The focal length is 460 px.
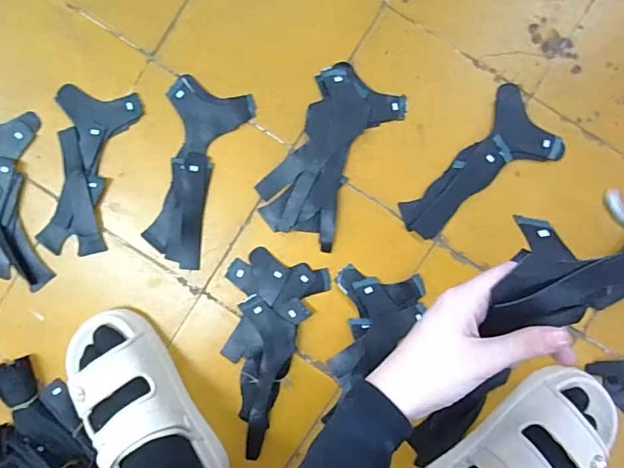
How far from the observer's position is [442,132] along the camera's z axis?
53.3 centimetres

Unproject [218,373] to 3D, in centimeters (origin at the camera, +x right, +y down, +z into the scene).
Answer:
(-11.2, 16.6, 55.0)

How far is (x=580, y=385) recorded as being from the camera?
0.503 m

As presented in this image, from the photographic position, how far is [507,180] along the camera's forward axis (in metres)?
0.534

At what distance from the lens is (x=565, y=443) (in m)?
0.473

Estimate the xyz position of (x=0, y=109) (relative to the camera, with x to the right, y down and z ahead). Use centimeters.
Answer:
(-36.7, -14.7, 53.7)

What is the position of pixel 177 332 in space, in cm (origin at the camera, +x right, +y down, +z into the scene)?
(-16.2, 11.9, 55.1)

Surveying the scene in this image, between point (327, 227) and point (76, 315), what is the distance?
32.1 cm

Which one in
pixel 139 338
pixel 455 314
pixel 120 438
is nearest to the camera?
pixel 455 314

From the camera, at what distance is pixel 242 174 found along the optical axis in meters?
0.542

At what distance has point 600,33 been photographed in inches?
20.72

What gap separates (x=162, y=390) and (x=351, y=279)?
243 mm

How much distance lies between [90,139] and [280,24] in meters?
0.259

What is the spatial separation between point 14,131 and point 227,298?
0.318 m

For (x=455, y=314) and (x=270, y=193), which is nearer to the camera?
(x=455, y=314)

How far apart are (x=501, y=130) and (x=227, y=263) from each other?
1.155 feet

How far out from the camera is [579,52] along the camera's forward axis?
53.0 cm

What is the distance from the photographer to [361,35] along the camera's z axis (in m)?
0.530

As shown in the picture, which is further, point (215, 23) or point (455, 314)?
point (215, 23)

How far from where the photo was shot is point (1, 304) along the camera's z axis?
1.803ft

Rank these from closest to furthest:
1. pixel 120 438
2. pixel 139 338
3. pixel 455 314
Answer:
pixel 455 314
pixel 120 438
pixel 139 338

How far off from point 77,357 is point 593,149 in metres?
0.632
